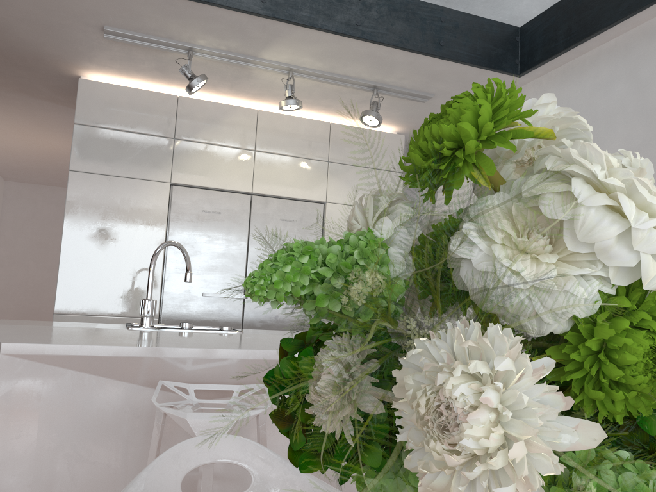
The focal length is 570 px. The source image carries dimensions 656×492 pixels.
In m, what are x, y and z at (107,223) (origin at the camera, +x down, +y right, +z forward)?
(-0.15, -1.43, 3.70)

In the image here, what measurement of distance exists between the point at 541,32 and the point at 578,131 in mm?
3306

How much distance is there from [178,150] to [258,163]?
56 centimetres

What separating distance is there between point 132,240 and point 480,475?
3.76m

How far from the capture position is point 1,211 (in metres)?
7.57

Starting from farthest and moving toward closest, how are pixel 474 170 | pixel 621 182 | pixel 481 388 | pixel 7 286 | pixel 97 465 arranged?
pixel 7 286 > pixel 97 465 > pixel 474 170 > pixel 621 182 > pixel 481 388

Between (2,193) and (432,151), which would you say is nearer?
(432,151)

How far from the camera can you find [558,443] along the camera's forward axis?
0.23m

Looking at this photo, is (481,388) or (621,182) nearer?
(481,388)

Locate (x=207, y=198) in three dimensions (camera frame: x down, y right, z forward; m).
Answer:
(-0.33, -0.84, 3.95)

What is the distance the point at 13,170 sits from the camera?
6919mm

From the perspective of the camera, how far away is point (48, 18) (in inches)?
121

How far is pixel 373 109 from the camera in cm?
368

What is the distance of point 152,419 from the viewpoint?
6.46 ft

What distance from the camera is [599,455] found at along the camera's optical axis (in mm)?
229

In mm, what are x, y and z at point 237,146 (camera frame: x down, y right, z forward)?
(-709, -641, 4045)

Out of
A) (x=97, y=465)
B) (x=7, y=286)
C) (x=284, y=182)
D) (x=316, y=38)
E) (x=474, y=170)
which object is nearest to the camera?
(x=474, y=170)

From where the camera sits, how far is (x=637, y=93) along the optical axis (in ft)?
9.12

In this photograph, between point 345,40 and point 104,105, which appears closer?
point 345,40

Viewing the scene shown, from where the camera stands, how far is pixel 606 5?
9.31 ft

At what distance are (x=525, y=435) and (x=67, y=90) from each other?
4.54 m

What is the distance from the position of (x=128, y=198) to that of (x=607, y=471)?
383 cm

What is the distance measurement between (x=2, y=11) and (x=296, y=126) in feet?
6.39
